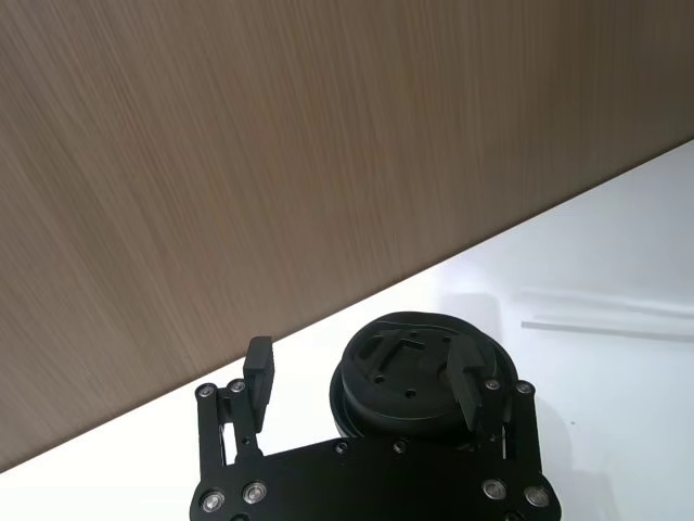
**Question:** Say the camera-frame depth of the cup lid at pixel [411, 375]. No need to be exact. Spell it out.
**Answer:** eight inches

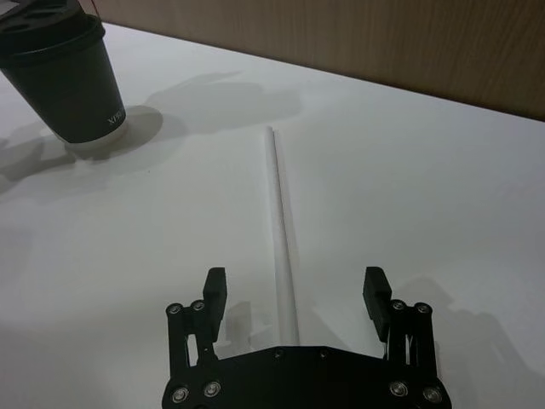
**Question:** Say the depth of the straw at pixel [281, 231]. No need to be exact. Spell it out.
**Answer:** nine inches

